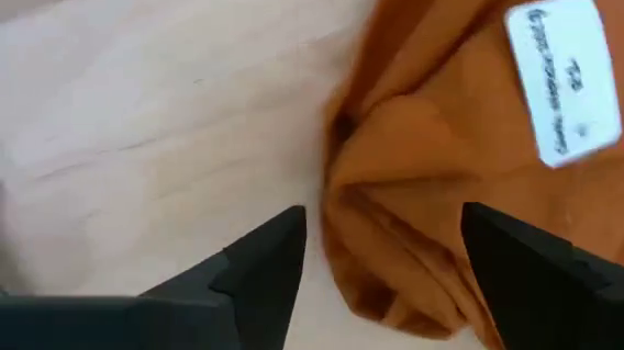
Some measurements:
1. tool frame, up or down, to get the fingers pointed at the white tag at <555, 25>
up
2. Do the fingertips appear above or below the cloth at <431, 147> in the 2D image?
below
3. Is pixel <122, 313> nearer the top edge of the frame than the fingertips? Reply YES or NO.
NO
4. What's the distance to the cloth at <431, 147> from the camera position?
0.11 metres
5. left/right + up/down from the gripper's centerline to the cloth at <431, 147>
right: 0.01 metres, up: 0.02 metres
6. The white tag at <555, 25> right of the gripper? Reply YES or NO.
YES
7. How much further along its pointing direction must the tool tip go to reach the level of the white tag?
0.02 metres
